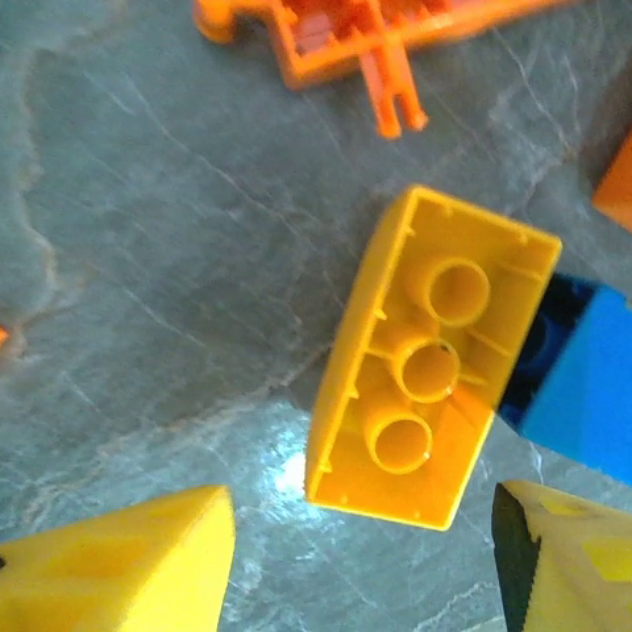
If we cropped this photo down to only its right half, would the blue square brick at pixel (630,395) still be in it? Yes
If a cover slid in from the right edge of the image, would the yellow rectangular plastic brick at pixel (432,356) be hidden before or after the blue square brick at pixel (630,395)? After
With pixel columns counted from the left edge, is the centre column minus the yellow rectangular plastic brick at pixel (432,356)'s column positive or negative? Negative
